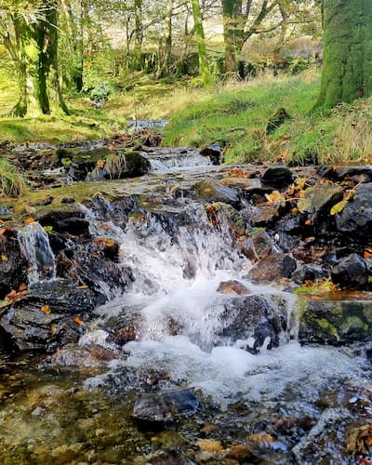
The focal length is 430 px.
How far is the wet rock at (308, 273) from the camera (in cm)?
402.7
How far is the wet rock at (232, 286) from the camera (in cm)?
384.0
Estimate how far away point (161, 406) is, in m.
2.330
